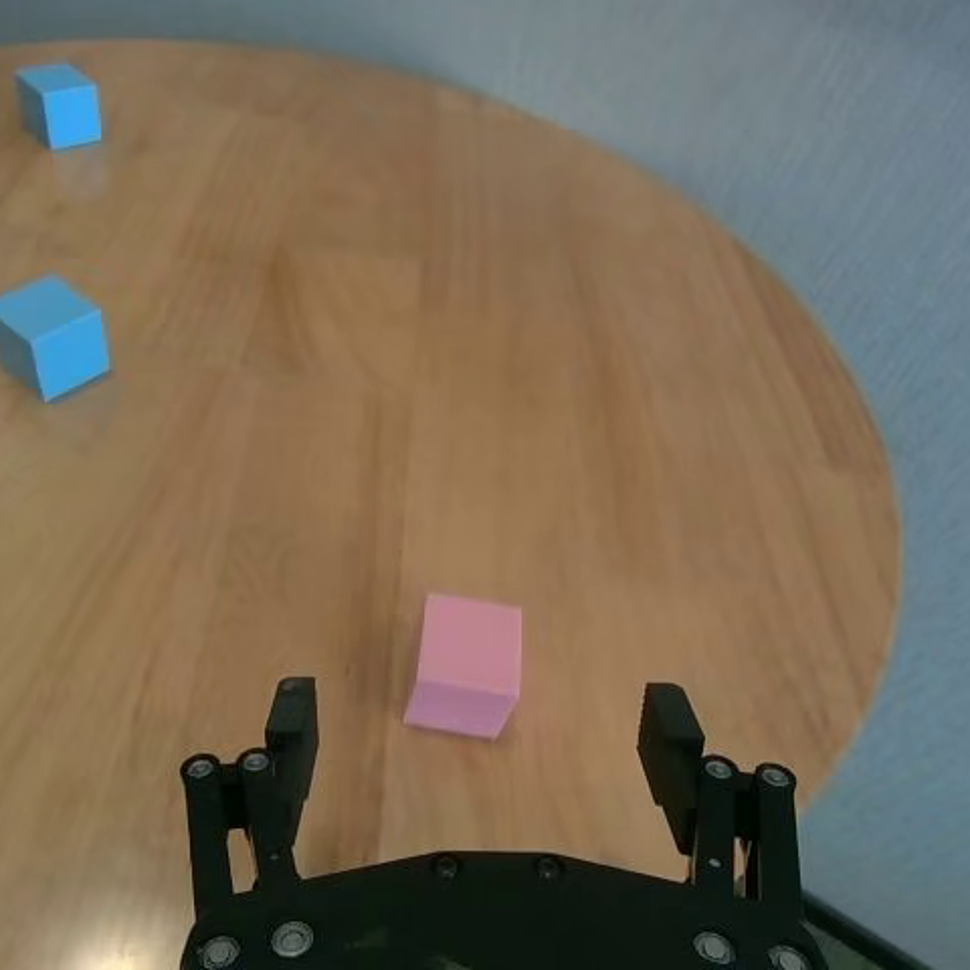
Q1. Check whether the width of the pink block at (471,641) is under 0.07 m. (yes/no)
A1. yes

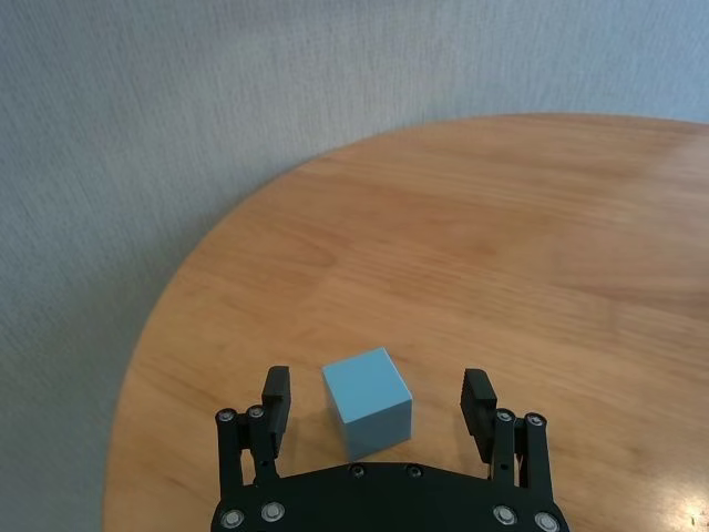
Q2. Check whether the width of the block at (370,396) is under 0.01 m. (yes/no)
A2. no

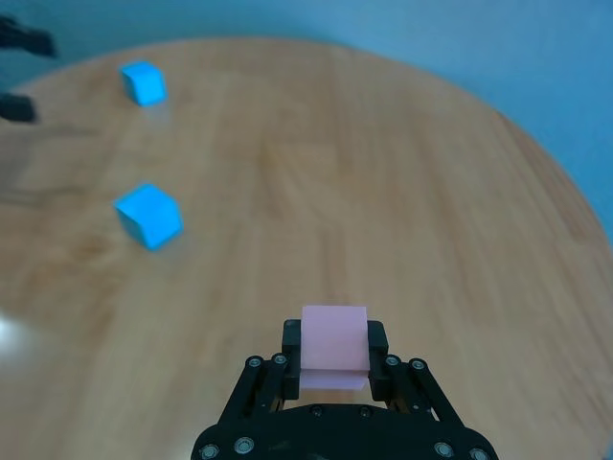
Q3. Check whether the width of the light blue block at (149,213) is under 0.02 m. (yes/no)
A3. no

